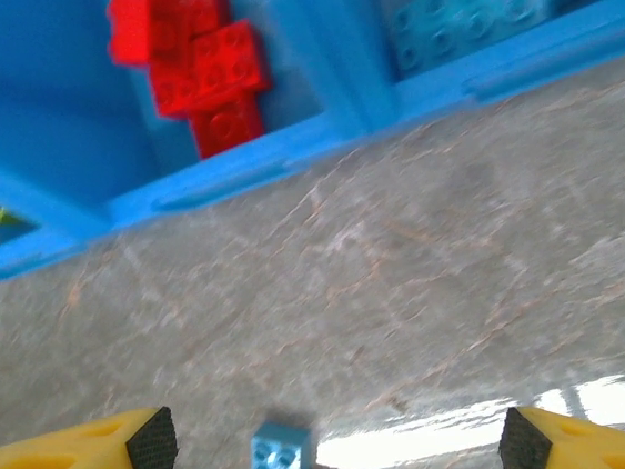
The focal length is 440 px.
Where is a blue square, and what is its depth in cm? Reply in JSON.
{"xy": [280, 447], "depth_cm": 25.9}
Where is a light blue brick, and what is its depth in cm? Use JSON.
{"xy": [435, 32], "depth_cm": 18.6}
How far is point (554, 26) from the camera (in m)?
0.15
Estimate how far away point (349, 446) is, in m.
0.27
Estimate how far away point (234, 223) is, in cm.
26.4
